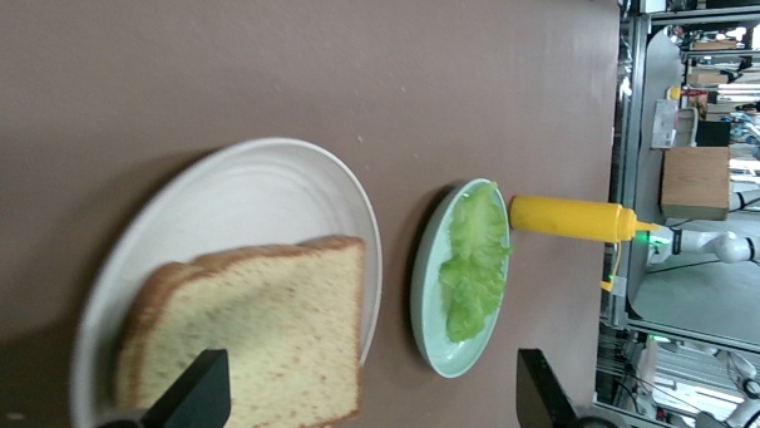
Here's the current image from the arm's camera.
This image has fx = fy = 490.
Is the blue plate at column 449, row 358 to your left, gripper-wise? no
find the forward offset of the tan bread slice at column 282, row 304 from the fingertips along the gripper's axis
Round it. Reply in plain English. Still 10 cm.
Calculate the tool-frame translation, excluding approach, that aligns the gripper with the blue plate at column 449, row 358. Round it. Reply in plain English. Move 5 cm right and 16 cm down.
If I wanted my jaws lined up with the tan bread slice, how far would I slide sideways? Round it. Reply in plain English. 6 cm left.
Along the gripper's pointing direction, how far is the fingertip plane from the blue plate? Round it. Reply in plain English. 32 cm.
